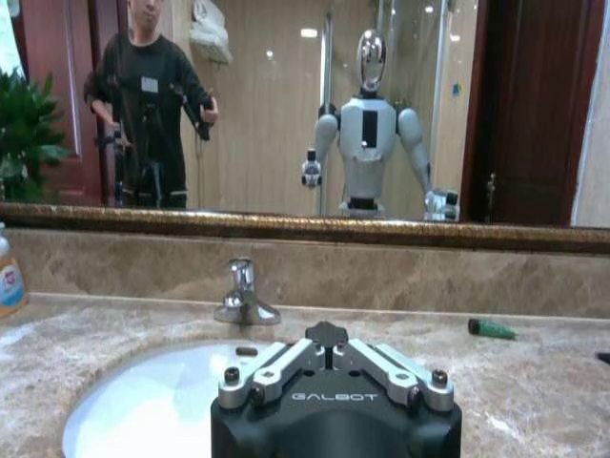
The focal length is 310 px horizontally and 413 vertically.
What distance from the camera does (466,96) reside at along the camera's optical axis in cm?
192.9

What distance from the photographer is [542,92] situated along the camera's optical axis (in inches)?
54.46

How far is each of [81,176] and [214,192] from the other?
3.692ft

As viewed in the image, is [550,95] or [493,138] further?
[493,138]

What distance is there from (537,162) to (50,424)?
1719 millimetres

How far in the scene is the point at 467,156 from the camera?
5.982 ft

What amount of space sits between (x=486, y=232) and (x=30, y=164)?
1.229m

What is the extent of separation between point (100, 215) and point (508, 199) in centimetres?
172.3

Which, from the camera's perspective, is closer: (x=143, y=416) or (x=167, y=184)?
(x=143, y=416)

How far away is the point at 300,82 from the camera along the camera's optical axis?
102.65 inches

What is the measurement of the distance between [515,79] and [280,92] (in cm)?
167.3

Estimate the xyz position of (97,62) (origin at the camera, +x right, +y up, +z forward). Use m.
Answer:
(-1.053, 0.637, 1.532)

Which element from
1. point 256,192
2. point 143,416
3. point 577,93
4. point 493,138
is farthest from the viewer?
point 256,192

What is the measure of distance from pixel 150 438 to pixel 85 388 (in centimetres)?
15.5

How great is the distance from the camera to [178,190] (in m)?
1.471

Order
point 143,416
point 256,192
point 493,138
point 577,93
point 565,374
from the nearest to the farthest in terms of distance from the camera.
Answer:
point 143,416, point 565,374, point 577,93, point 493,138, point 256,192

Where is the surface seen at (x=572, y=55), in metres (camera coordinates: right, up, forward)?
(1.026, 0.526, 1.227)

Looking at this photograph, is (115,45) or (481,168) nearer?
(115,45)

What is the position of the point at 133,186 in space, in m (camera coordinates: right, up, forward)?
(-0.794, 0.162, 1.396)

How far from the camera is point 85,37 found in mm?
1502

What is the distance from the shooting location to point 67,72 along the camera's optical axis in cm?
151.0

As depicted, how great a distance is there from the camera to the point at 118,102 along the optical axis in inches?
55.04

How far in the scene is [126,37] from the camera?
1.438 meters
